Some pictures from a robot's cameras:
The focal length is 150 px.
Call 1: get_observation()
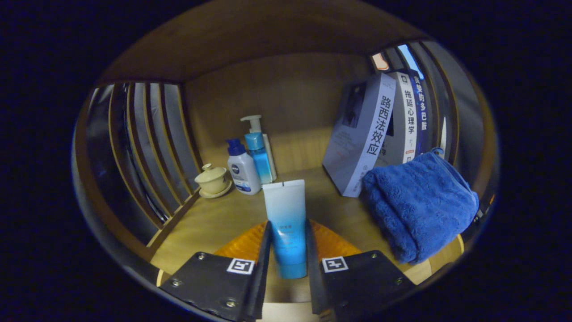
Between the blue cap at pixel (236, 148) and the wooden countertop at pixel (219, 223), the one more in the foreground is the wooden countertop.
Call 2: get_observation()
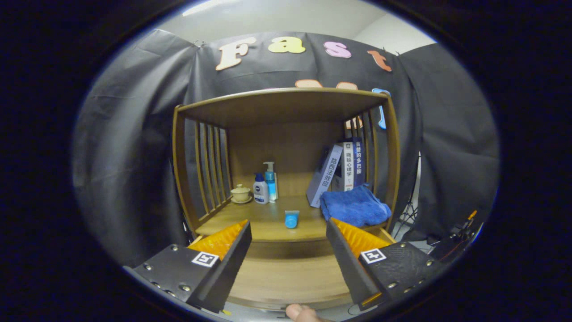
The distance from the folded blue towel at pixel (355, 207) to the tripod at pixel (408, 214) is 1.13 m.
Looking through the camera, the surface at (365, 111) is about 0.40 m away.
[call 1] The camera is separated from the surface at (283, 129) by 0.35 m.
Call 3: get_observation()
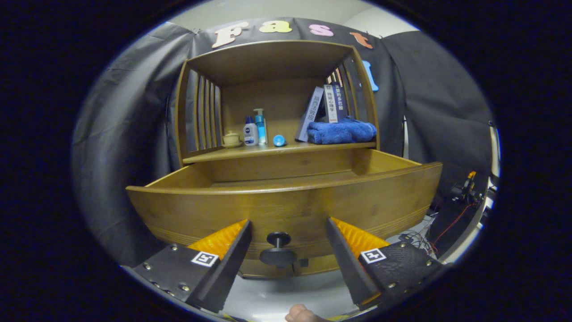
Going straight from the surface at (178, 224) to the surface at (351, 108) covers 0.58 m.
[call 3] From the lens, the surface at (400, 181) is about 0.15 m away.
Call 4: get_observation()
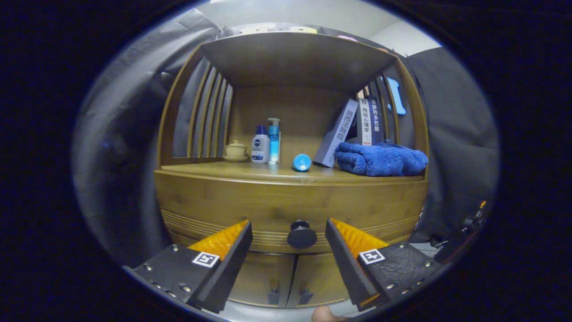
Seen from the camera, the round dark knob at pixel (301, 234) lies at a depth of 0.16 m.
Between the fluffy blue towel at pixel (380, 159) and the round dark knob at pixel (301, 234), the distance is 0.18 m.
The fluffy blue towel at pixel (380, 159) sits 0.21 m from the camera.
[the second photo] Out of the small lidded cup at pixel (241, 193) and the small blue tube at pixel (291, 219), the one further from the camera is the small lidded cup.
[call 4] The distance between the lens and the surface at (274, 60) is 0.34 m.
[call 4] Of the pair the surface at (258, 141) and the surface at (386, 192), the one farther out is the surface at (258, 141).
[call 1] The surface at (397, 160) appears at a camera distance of 0.22 m.
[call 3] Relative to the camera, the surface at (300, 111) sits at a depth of 0.66 m.
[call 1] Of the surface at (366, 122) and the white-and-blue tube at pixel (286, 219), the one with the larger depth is the surface at (366, 122).
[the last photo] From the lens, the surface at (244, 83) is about 0.49 m away.
